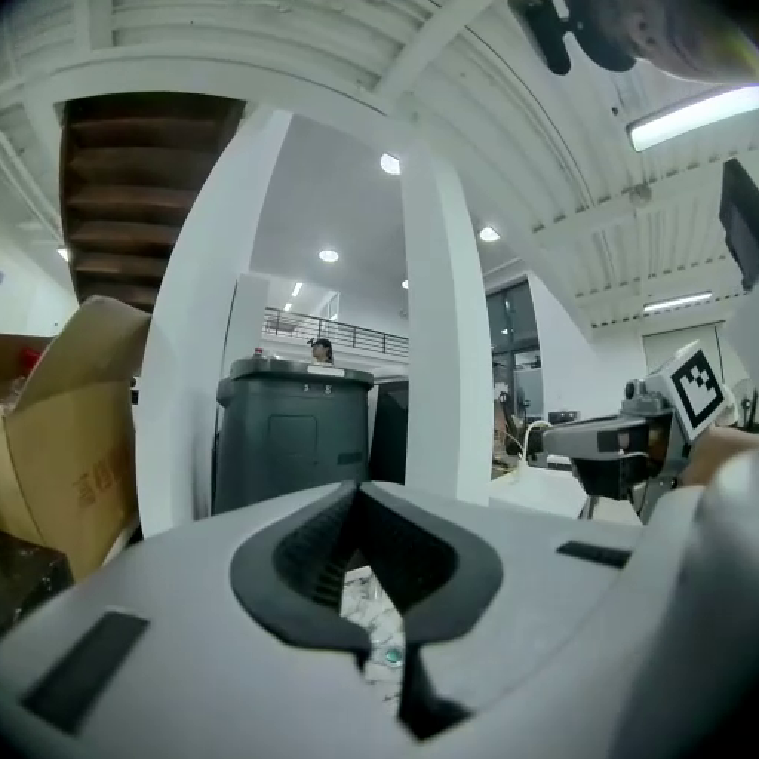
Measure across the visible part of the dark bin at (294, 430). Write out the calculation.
Actual size ~ 52.6 cm
Edge pixels: (219, 435), (366, 441)
Size in pixels = sqrt((366 - 219)**2 + (441 - 435)**2) = 147 px
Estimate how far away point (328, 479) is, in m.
0.730
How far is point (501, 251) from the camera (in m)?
4.731
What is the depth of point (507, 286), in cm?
564.3
